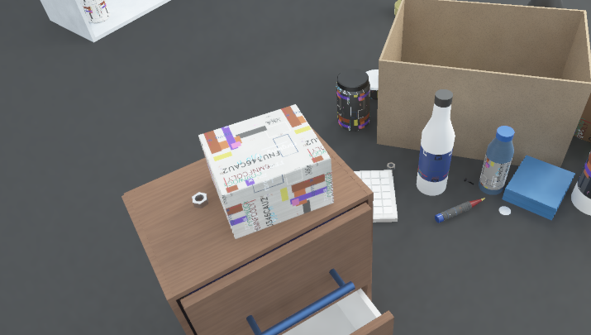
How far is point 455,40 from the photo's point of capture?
115.7cm

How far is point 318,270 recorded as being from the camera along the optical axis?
0.585 metres

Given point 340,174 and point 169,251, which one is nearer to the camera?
point 169,251

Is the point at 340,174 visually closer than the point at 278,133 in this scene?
No

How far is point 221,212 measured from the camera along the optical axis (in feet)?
1.863

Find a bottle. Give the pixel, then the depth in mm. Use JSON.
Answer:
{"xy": [497, 161], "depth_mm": 920}

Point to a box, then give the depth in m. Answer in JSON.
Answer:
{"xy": [268, 169], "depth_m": 0.506}

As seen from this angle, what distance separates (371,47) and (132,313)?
3.044 feet

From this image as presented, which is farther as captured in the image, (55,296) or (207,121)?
(207,121)

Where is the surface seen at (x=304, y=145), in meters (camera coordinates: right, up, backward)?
(0.010, 0.023, -0.526)

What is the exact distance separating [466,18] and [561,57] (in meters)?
0.230

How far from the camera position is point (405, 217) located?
0.965m

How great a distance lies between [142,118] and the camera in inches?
49.87

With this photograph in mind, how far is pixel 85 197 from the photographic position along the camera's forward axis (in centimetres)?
109.2

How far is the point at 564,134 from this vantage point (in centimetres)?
94.1

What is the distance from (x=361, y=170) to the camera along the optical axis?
106.5cm

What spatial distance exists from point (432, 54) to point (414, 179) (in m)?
0.353

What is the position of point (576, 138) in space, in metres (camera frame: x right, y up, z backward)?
(0.613, 0.063, -1.069)

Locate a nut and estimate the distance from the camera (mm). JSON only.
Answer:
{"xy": [200, 197], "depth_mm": 582}

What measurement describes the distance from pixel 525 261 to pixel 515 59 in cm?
50.8
